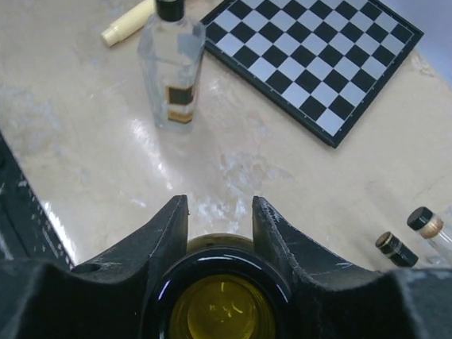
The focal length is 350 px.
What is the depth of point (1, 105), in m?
0.53
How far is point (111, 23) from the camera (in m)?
0.60
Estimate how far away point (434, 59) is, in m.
0.65
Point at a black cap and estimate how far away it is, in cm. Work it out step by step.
Location: (422, 214)
Edge pixels: (410, 227), (429, 209)
Apparent size = sqrt((429 - 410)**2 + (227 - 209)**2) = 26 px
True size ~ 2.8 cm
Distance from the camera = focal length * true size / apparent size = 350 * 2.8 / 26 = 37.7 cm
